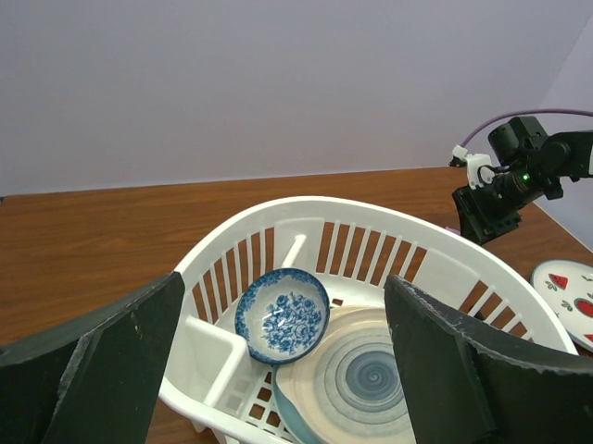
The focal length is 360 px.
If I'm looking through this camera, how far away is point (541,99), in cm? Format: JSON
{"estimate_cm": 87.2}
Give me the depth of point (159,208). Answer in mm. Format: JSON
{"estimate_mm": 679}
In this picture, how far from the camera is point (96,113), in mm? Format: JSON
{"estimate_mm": 616}
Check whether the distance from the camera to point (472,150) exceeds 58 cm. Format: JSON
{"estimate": true}
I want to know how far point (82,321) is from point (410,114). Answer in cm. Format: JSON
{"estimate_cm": 80.7}
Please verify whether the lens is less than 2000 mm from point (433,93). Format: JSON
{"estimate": true}
